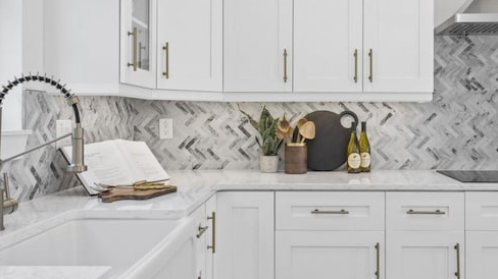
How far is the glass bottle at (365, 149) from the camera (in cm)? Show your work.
Endpoints: (363, 121), (366, 172)
Real size ≈ 29.6 cm
Apparent size = sqrt((366 - 363)^2 + (172 - 121)^2) = 51 px
Focal length ≈ 510 px
Depth = focal length * real size / apparent size = 510 * 29.6 / 51 = 296.0 cm
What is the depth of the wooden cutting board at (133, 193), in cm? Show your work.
Endpoints: (99, 195), (177, 189)
Real size ≈ 29.8 cm
Apparent size = sqrt((177 - 99)^2 + (195 - 189)^2) = 78 px
Depth = focal length * real size / apparent size = 510 * 29.8 / 78 = 194.8 cm
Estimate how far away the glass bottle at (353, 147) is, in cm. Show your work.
Endpoints: (353, 122), (353, 173)
Real size ≈ 28.7 cm
Apparent size = 173 - 122 = 51 px
Depth = focal length * real size / apparent size = 510 * 28.7 / 51 = 287.0 cm
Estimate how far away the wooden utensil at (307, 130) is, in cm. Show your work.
Endpoints: (305, 120), (305, 141)
Real size ≈ 11.9 cm
Apparent size = 141 - 120 = 21 px
Depth = focal length * real size / apparent size = 510 * 11.9 / 21 = 289.0 cm
